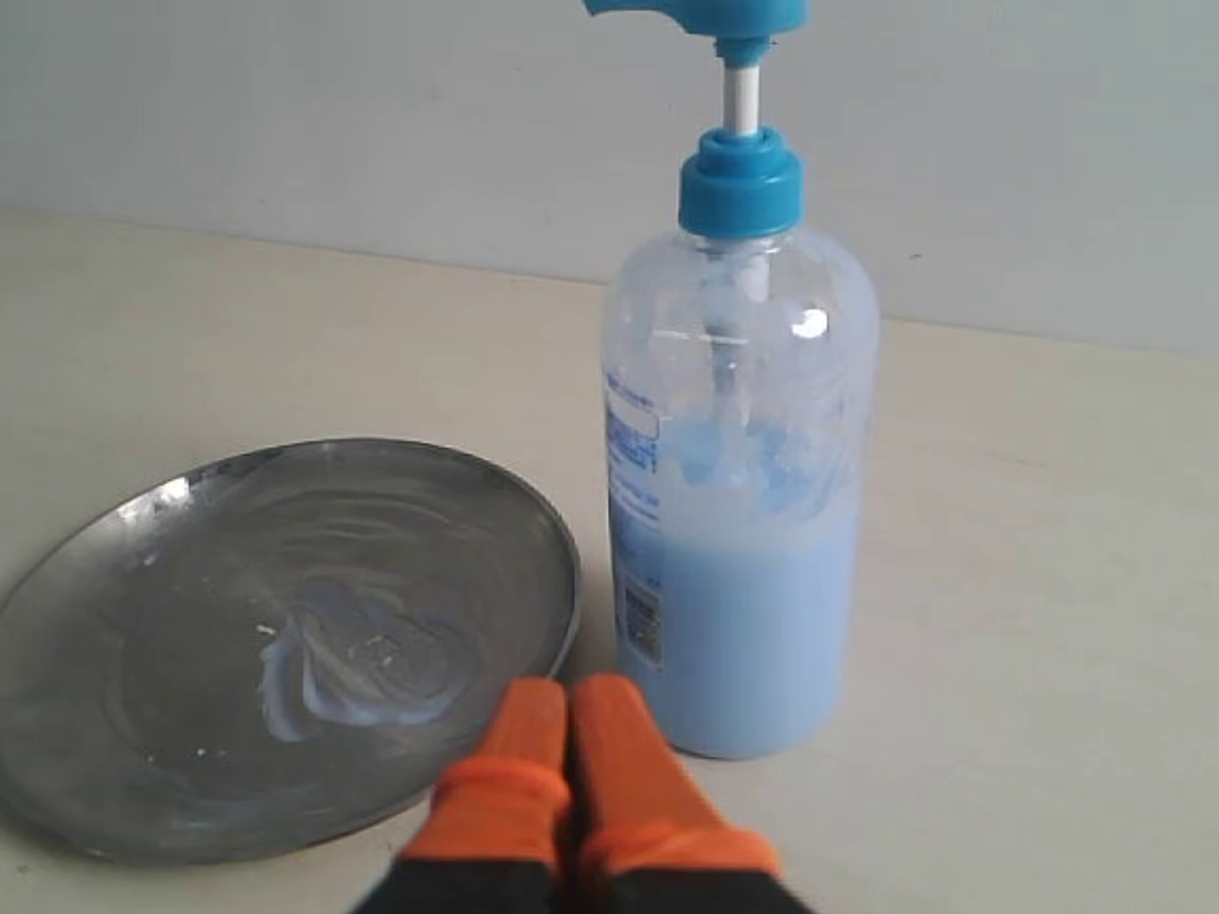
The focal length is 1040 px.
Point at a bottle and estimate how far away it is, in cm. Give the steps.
Location: (738, 478)
Opposite edges: (602, 383), (877, 370)
Apparent span = √((877 - 602)² + (383 - 370)²) = 275 px
Real span ≈ 8.6 cm
Distance from the camera = focal length · real span / apparent span = 1040 · 8.6 / 275 = 32.5 cm
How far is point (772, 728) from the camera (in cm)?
38.2
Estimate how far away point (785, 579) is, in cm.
34.3
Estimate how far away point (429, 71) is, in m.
0.718
